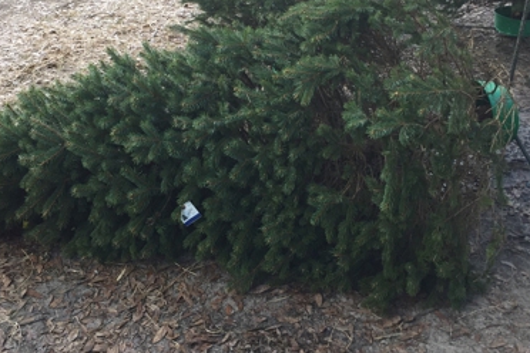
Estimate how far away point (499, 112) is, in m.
3.299
